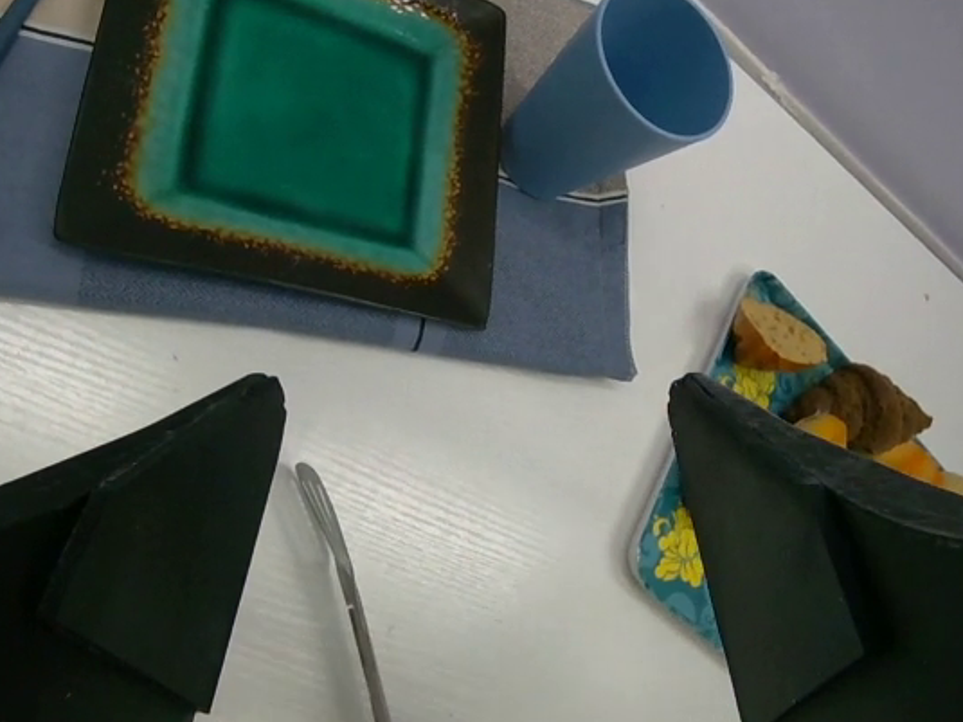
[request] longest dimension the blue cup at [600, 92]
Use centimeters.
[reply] 12.9
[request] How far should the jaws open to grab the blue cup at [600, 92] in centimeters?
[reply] 7.4
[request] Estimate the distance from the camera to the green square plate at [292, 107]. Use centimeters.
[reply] 35.7
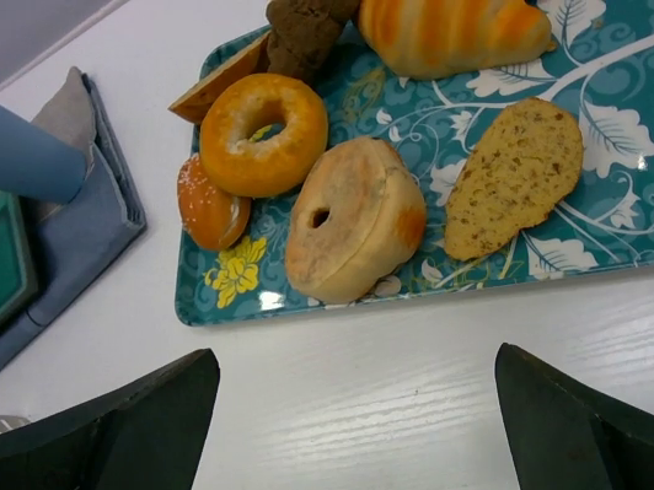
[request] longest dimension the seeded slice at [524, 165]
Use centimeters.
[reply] 10.1
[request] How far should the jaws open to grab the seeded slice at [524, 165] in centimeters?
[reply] 5.8
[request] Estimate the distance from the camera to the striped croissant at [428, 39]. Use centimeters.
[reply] 31.2
